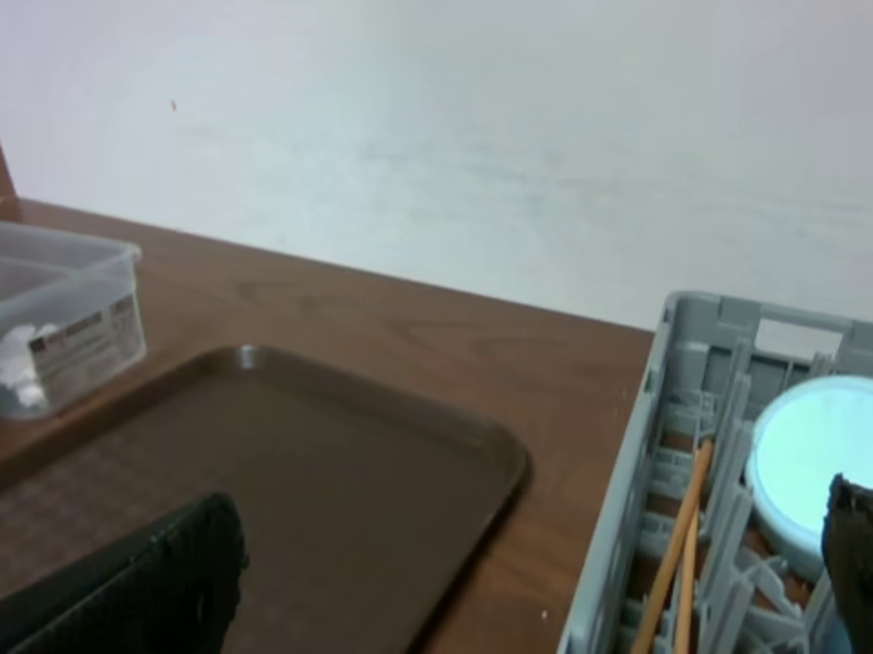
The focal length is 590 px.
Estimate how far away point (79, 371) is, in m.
0.451
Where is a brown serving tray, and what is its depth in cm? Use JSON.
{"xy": [370, 478], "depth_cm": 39.8}
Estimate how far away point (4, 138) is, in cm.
84.1
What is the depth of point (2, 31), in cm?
76.0
